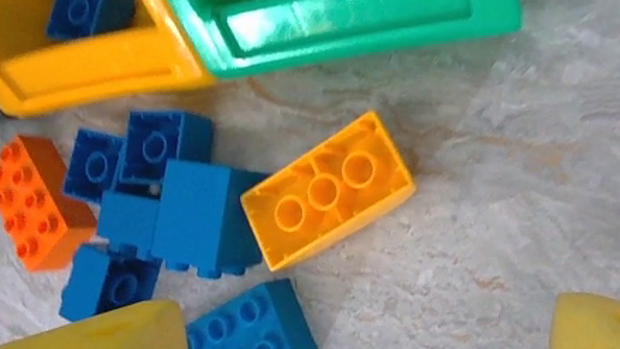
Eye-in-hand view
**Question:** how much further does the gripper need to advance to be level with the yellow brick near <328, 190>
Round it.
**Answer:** 0.11 metres

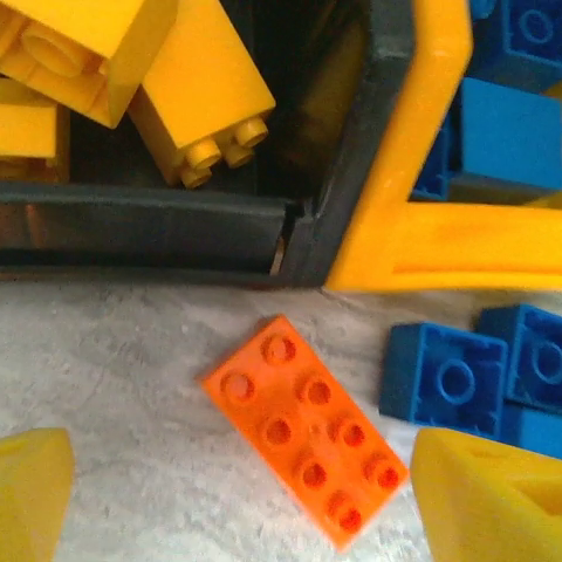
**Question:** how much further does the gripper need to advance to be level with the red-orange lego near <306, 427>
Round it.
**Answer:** 0.03 metres

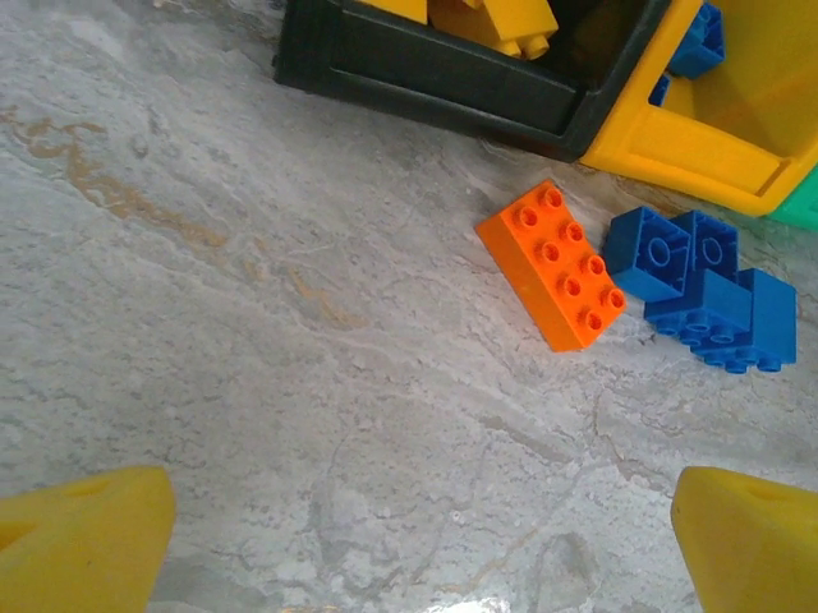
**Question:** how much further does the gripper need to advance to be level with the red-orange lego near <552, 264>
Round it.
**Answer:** 0.11 metres

